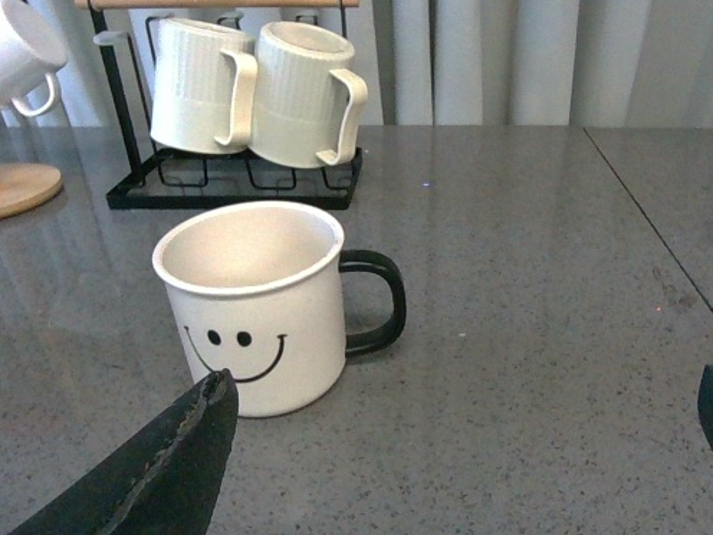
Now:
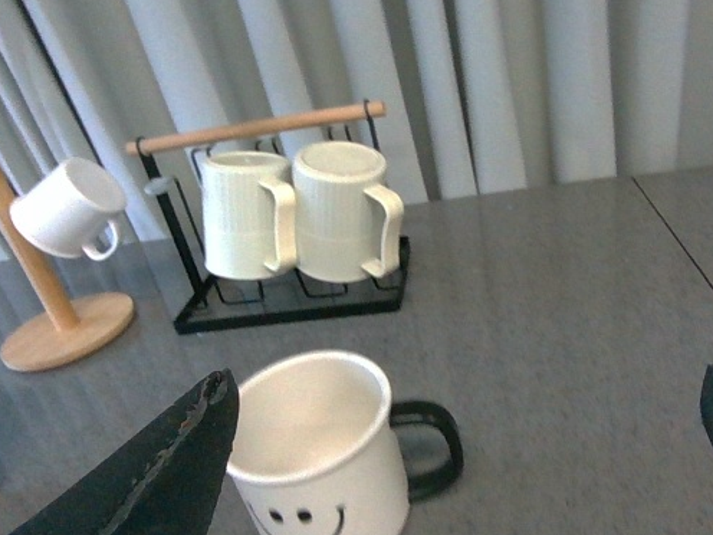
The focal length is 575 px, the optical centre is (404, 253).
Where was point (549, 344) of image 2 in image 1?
[492, 248]
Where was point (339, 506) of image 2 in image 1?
[280, 333]
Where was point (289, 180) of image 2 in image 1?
[252, 52]
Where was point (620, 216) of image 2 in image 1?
[568, 156]
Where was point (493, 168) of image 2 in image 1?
[452, 99]
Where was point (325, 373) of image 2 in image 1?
[276, 219]
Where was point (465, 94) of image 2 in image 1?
[434, 19]
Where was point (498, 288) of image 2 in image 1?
[446, 200]
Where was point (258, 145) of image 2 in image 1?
[220, 21]
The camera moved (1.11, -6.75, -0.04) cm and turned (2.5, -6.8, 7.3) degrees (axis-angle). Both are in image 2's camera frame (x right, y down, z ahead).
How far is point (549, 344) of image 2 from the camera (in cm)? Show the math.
Match in image 1: (492, 248)
Lens distortion: small
With the camera's turn undone = (492, 248) rotated by (-2.5, 6.8, -7.3) degrees = (564, 257)
Disparity in y = 257 − 344 = -87 px
Pixels from centre = 257 − 253 = 4 px
Depth = (focal length × move down − pixels from centre × move ahead) ÷ disparity = (575 × (-6.75) − 4 × (-0.04)) ÷ (-87) = (-3881.25 − (-0.16)) ÷ (-87) = -3881.09 ÷ (-87) = 44.6 cm
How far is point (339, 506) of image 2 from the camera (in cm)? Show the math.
Match in image 1: (280, 333)
Lens distortion: small
With the camera's turn undone = (280, 333) rotated by (-2.5, 6.8, -7.3) degrees = (362, 368)
Disparity in y = 368 − 506 = -138 px
Pixels from centre = 368 − 253 = 115 px
Depth = (focal length × move down − pixels from centre × move ahead) ÷ disparity = (575 × (-6.75) − 115 × (-0.04)) ÷ (-138) = (-3881.25 − (-4.6)) ÷ (-138) = -3876.65 ÷ (-138) = 28.1 cm
